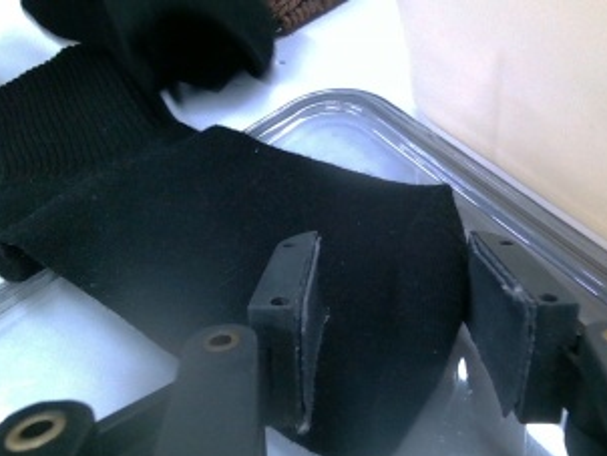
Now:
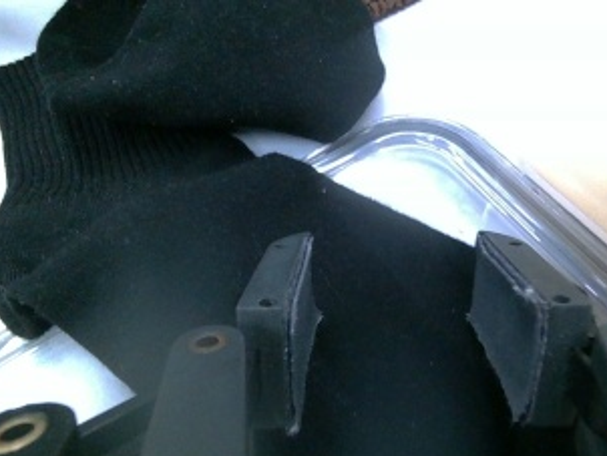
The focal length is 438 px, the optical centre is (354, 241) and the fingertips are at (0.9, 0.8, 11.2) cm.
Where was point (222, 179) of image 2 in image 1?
[174, 151]
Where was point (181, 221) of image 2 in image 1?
[142, 186]
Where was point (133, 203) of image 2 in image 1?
[101, 176]
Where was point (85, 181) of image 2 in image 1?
[61, 168]
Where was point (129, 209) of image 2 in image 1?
[98, 179]
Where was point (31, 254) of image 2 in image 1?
[18, 217]
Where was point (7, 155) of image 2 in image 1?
out of view
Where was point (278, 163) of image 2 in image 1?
[218, 135]
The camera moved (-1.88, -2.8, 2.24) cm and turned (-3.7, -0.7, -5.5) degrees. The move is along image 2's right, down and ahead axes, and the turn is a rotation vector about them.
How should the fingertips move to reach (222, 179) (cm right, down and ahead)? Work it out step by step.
In image 1: (174, 151)
Lens distortion: small
With the camera's turn undone = (174, 151) rotated by (3.7, 0.7, 5.5) degrees = (188, 105)
Disparity in y = 105 - 179 = -74 px
Pixels from centre = 105 - 241 = -136 px
Depth = (focal length * move down - pixels from centre * move ahead) / disparity = (438 * (-2.8) - (-136) * 2.24) / (-74) = (-1226.4 - (-304.64)) / (-74) = -921.76 / (-74) = 12.5 cm
Right of the camera = (x - centre x) * depth / focal length = (222 - 354) * 12.5 / 438 = -3.8 cm
Down from the camera = (y - centre y) * depth / focal length = (179 - 241) * 12.5 / 438 = -1.8 cm
From the fingertips = (right, down, depth) - fingertips = (-3.8, -1.8, 12.5) - (0.9, 0.8, 11.2) = (-4.7, -2.6, 1.3) cm
Between the fingers? no
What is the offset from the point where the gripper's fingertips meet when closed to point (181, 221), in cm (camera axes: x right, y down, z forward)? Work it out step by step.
In image 1: (142, 186)
Lens distortion: small
With the camera's turn undone = (142, 186) rotated by (3.7, 0.7, 5.5) degrees = (154, 137)
Disparity in y = 137 - 221 = -84 px
Pixels from centre = 137 - 241 = -104 px
Depth = (focal length * move down - pixels from centre * move ahead) / disparity = (438 * (-2.8) - (-104) * 2.24) / (-84) = (-1226.4 - (-232.96)) / (-84) = -993.44 / (-84) = 11.8 cm
Right of the camera = (x - centre x) * depth / focal length = (181 - 354) * 11.8 / 438 = -4.7 cm
Down from the camera = (y - centre y) * depth / focal length = (221 - 241) * 11.8 / 438 = -0.5 cm
From the fingertips = (right, down, depth) - fingertips = (-4.7, -0.5, 11.8) - (0.9, 0.8, 11.2) = (-5.6, -1.3, 0.6) cm
Between the fingers? no
